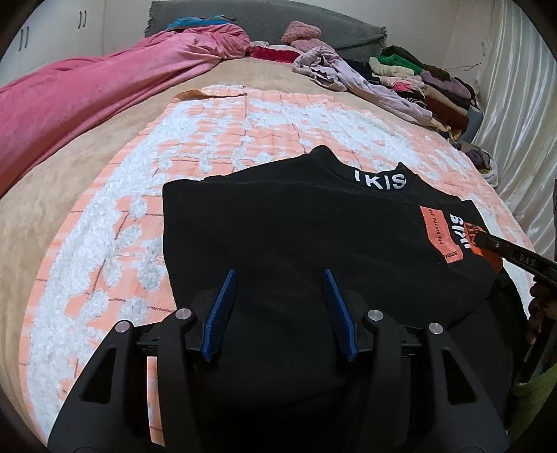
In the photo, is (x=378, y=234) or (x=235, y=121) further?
(x=235, y=121)

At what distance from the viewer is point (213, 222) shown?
137 mm

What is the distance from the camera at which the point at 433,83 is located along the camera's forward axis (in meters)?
1.120

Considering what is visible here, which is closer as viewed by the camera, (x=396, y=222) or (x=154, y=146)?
(x=396, y=222)

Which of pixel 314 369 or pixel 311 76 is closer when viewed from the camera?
pixel 314 369

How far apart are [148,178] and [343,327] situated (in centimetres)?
20.3

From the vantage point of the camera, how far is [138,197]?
161mm

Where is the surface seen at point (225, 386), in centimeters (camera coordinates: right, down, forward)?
(-2.4, 7.4, 7.3)

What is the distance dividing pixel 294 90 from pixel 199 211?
1.833 ft

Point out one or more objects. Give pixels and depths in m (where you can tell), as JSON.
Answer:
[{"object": "white curtain", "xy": [514, 87]}, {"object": "grey headboard", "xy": [314, 21]}, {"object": "pink duvet", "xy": [87, 93]}, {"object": "black sweater", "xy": [306, 223], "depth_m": 0.148}]

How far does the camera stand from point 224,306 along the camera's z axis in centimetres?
8.6

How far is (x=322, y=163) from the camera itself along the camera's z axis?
8.05 inches

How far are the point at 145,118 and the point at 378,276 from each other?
401mm

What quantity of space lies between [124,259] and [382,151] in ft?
1.275

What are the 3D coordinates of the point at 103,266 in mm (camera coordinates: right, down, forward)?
(-126, 32, 114)

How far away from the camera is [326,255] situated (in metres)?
0.137

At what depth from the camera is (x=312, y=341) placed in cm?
9.7

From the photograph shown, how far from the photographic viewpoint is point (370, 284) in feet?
0.417
